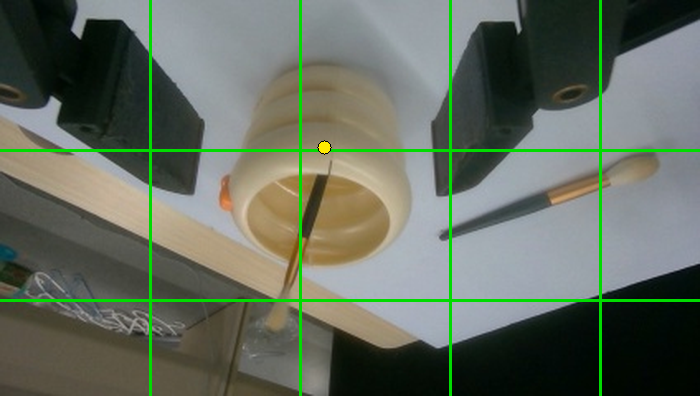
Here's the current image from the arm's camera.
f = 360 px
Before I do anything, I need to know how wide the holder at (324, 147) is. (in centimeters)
9.2

